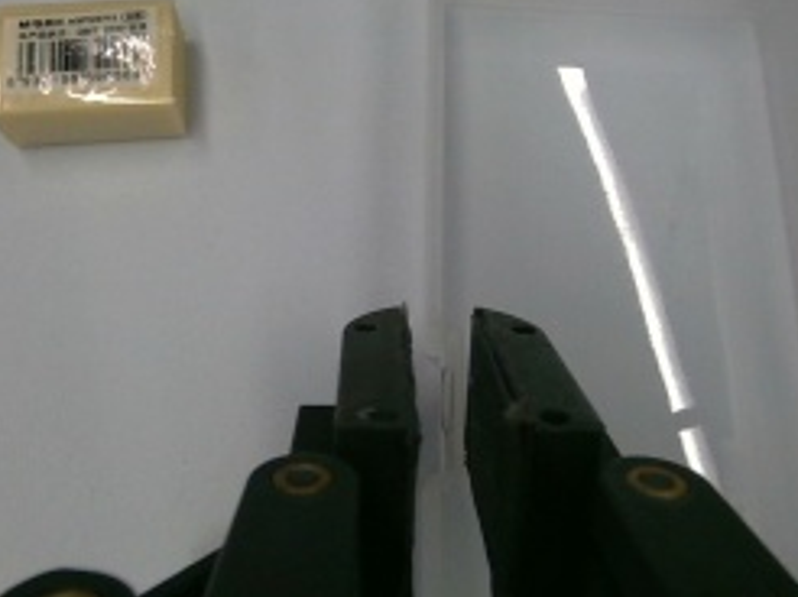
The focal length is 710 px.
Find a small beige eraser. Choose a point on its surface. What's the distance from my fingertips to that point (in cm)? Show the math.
Where the fingertips would meet: pixel (421, 355), depth: about 11.2 cm
Small beige eraser: pixel (85, 60), depth: about 12.3 cm
Forward = object depth - fingertip depth = 12.3 - 11.2 = 1.1 cm
Right of the fingertips: about -5.8 cm
Down from the fingertips: about -5.1 cm
Straight-line distance = sqrt(forward^2 + right^2 + down^2) = sqrt(1.1^2 + (-5.8)^2 + (-5.1)^2) = 7.8 cm
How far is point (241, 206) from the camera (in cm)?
13.0
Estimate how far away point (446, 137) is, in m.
0.135
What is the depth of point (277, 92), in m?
0.137
